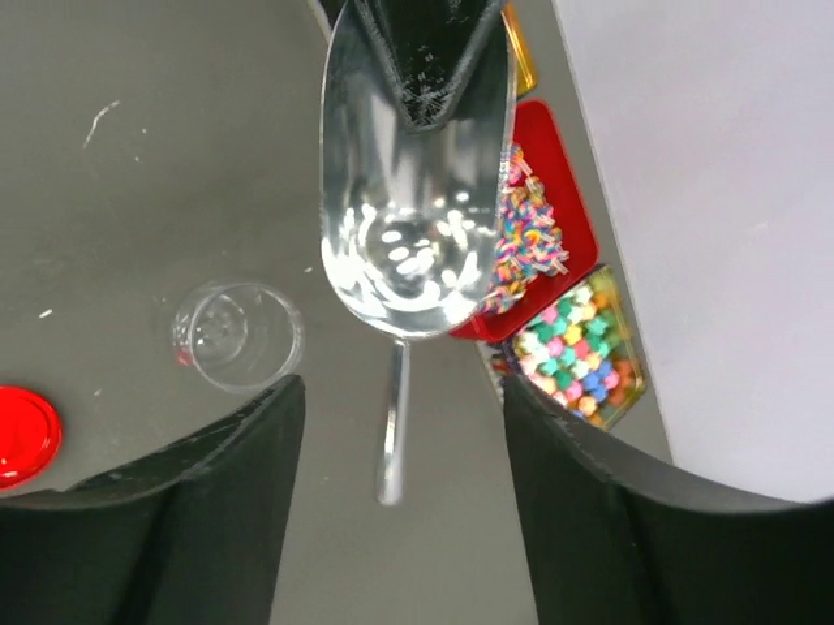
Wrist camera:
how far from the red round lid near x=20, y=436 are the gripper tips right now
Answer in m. About 0.311 meters.
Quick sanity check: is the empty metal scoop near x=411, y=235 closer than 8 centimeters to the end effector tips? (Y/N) Y
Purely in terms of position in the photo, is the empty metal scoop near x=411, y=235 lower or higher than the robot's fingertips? In the photo, the empty metal scoop near x=411, y=235 appears higher than the robot's fingertips.
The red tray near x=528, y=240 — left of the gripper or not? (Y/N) N
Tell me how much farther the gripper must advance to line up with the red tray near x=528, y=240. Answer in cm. Estimated 31.7 centimeters.
